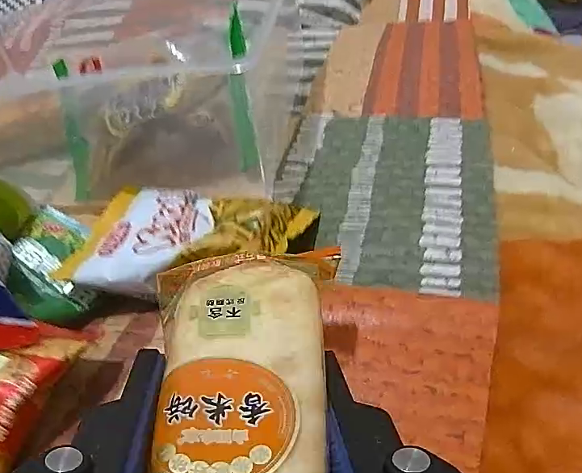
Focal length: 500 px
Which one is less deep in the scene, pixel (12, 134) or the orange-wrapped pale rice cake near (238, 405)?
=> orange-wrapped pale rice cake near (238, 405)
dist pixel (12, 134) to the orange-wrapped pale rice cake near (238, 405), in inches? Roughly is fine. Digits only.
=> 7
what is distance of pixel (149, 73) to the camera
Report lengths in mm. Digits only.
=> 178
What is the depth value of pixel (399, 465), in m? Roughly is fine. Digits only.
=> 0.08
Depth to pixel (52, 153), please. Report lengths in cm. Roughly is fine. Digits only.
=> 21
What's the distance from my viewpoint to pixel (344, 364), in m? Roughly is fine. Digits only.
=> 0.15
